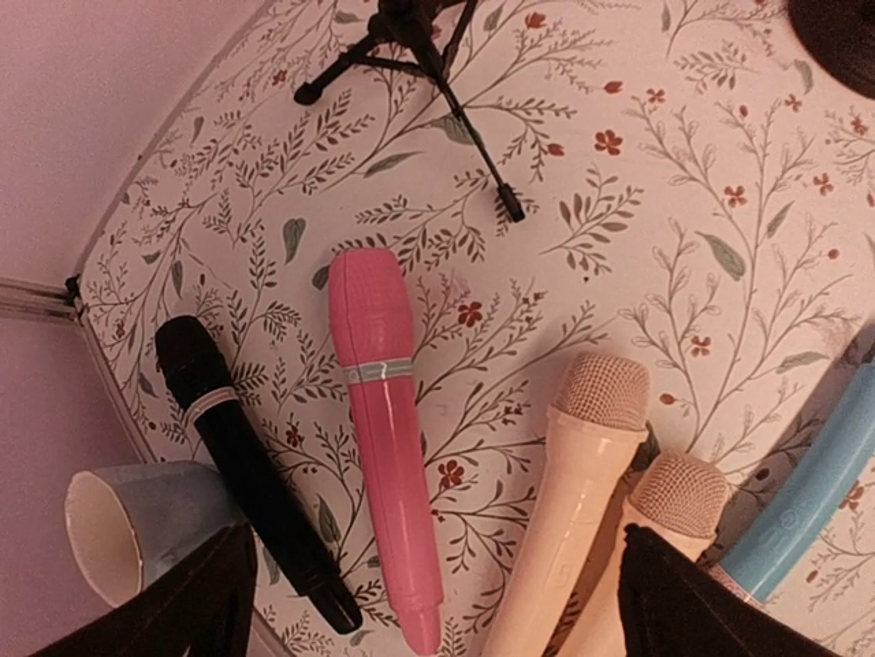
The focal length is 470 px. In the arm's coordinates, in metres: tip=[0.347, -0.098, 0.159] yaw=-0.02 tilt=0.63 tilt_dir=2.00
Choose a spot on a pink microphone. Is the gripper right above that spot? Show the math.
Pink microphone: pixel (372, 315)
Going straight down, the gripper lands at: (523, 449)
Offset right in the image ≈ -0.070 m
Offset up in the image ≈ 0.071 m
Image right, in the arm's axes = (cos(yaw), sin(yaw)) = (cos(-0.02), sin(-0.02)) = (1.000, -0.020)
Image up, in the arm's axes = (-sin(yaw), cos(yaw)) = (0.020, 1.000)
Move = offset right × image right + offset up × image up = -0.070 × (1.000, -0.020) + 0.071 × (0.020, 1.000) = (-0.069, 0.072) m
Target = tip + move = (0.347, -0.098) + (-0.069, 0.072) = (0.278, -0.026) m
Length of the move = √((-0.069)² + 0.072²) = 0.100 m
Lined up (within 0.02 m)? 0.100 ≥ 0.02, so no
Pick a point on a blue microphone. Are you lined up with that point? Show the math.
Blue microphone: pixel (785, 530)
Going straight down, the gripper lands at: (523, 449)
Offset right in the image ≈ 0.136 m
Offset up in the image ≈ -0.039 m
Image right, in the arm's axes = (cos(yaw), sin(yaw)) = (cos(-0.02), sin(-0.02)) = (1.000, -0.020)
Image up, in the arm's axes = (-sin(yaw), cos(yaw)) = (0.020, 1.000)
Move = offset right × image right + offset up × image up = 0.136 × (1.000, -0.020) + (-0.039) × (0.020, 1.000) = (0.135, -0.042) m
Target = tip + move = (0.347, -0.098) + (0.135, -0.042) = (0.482, -0.140) m
Length of the move = √(0.135² + (-0.042)²) = 0.141 m
Lined up (within 0.02 m)? 0.141 ≥ 0.02, so no
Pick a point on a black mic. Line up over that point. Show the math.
Black mic: pixel (189, 356)
Going straight down, the gripper lands at: (523, 449)
Offset right in the image ≈ -0.208 m
Offset up in the image ≈ 0.050 m
Image right, in the arm's axes = (cos(yaw), sin(yaw)) = (cos(-0.02), sin(-0.02)) = (1.000, -0.020)
Image up, in the arm's axes = (-sin(yaw), cos(yaw)) = (0.020, 1.000)
Move = offset right × image right + offset up × image up = -0.208 × (1.000, -0.020) + 0.050 × (0.020, 1.000) = (-0.207, 0.054) m
Target = tip + move = (0.347, -0.098) + (-0.207, 0.054) = (0.140, -0.044) m
Length of the move = √((-0.207)² + 0.054²) = 0.214 m
Lined up before moving (within 0.02 m)? 0.214 ≥ 0.02, so no
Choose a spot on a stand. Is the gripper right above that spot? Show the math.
Stand: pixel (402, 21)
Going straight down, the gripper lands at: (523, 449)
Offset right in the image ≈ -0.042 m
Offset up in the image ≈ 0.217 m
Image right, in the arm's axes = (cos(yaw), sin(yaw)) = (cos(-0.02), sin(-0.02)) = (1.000, -0.020)
Image up, in the arm's axes = (-sin(yaw), cos(yaw)) = (0.020, 1.000)
Move = offset right × image right + offset up × image up = -0.042 × (1.000, -0.020) + 0.217 × (0.020, 1.000) = (-0.038, 0.218) m
Target = tip + move = (0.347, -0.098) + (-0.038, 0.218) = (0.309, 0.120) m
Length of the move = √((-0.038)² + 0.218²) = 0.221 m
Lined up (within 0.02 m)? 0.221 ≥ 0.02, so no
